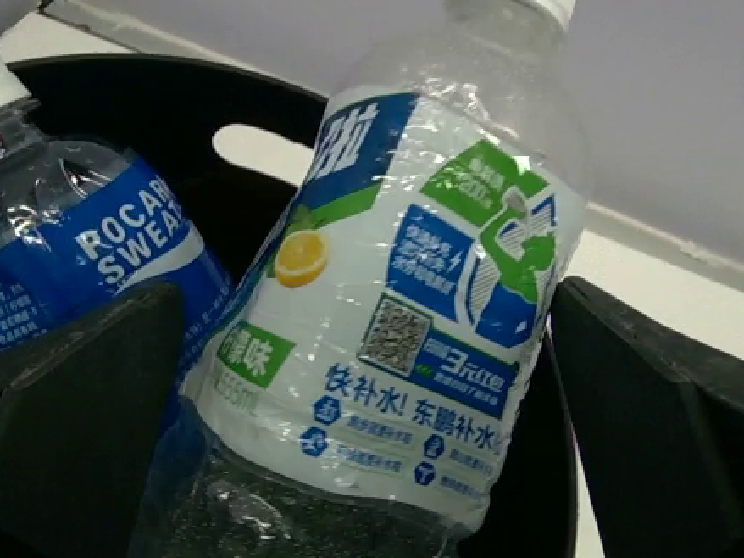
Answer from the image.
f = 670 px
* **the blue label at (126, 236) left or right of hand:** left
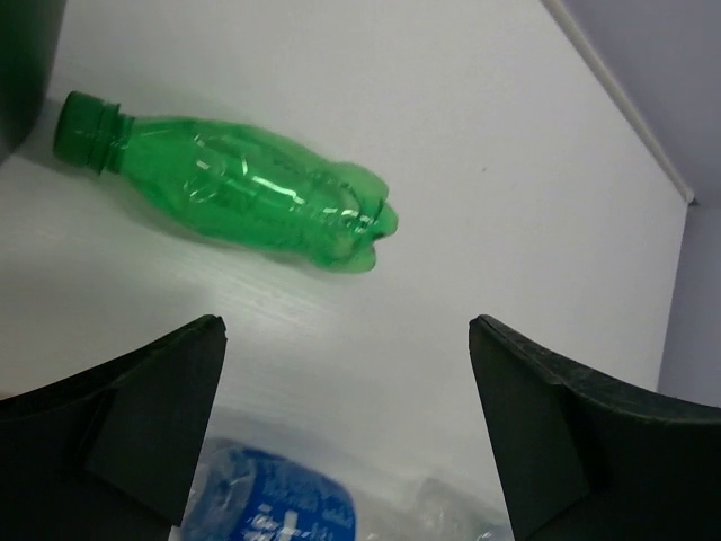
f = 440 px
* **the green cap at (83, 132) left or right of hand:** left
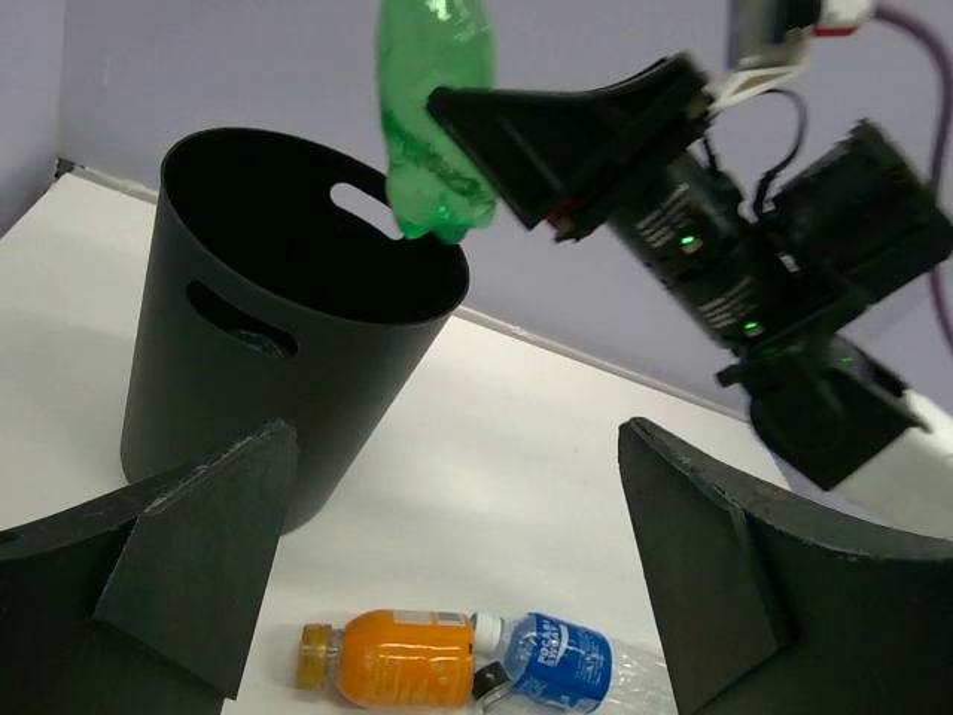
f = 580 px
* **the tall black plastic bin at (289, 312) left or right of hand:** left
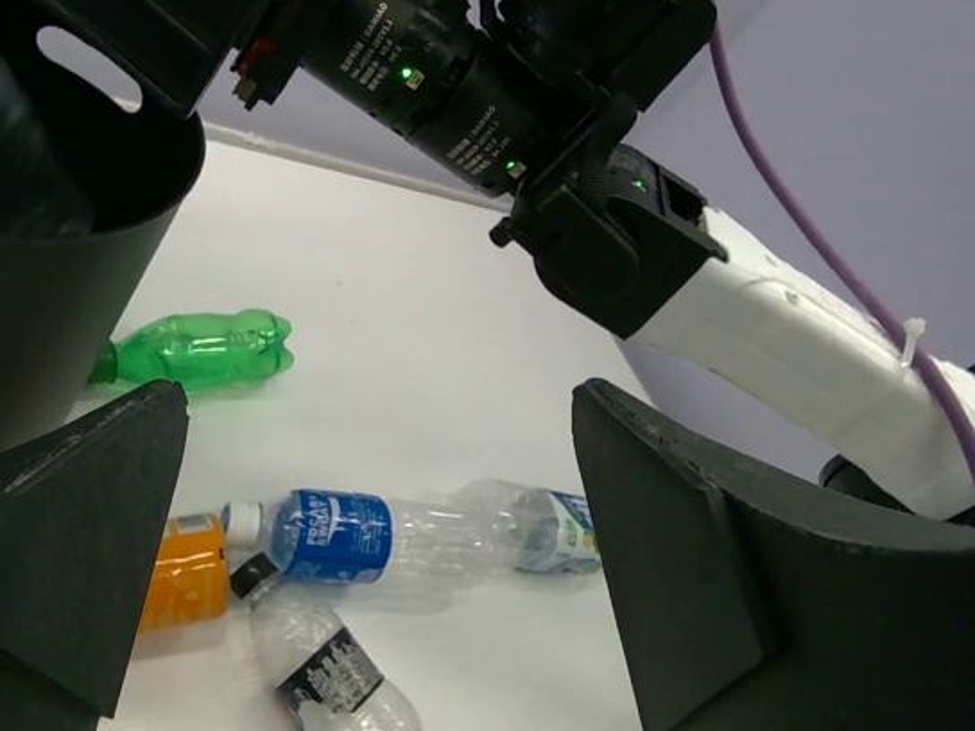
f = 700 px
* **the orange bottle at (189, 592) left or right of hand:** left
